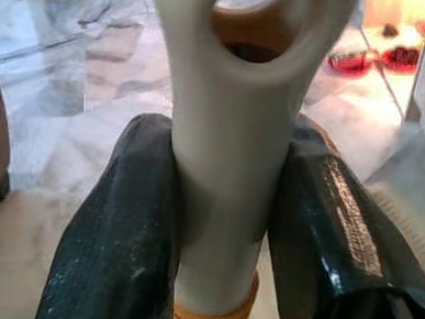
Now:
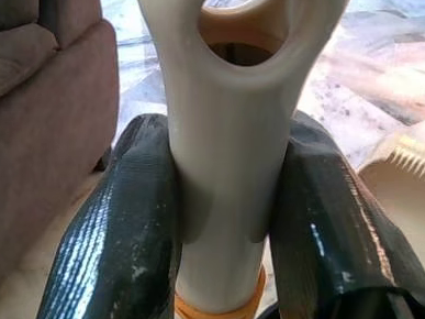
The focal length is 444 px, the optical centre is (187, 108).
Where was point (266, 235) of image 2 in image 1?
on the gripper
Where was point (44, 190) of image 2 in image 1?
out of view
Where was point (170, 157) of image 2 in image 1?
on the gripper
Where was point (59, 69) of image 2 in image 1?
out of view
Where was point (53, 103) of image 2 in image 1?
out of view
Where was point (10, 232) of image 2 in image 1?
out of view
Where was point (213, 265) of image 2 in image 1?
on the gripper
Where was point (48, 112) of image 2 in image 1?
out of view
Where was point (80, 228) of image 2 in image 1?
on the gripper
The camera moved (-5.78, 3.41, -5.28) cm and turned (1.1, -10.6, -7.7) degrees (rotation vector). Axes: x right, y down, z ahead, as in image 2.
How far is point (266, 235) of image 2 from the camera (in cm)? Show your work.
Same point in image 1: it moves with the camera, so can't triangulate
Depth ≈ 9.9 cm
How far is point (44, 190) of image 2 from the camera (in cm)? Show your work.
Same point in image 1: out of view, so can't triangulate
Depth ≈ 96.2 cm
